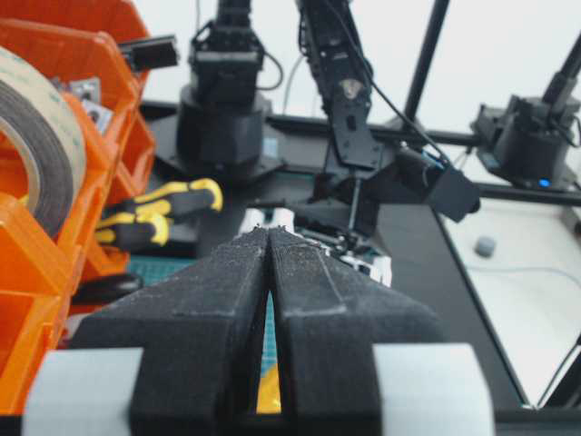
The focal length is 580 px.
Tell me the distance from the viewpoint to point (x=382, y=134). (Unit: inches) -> 36.6 in
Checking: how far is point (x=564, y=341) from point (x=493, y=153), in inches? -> 38.2 in
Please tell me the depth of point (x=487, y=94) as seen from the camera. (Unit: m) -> 1.886 m
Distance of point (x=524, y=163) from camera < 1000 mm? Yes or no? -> yes
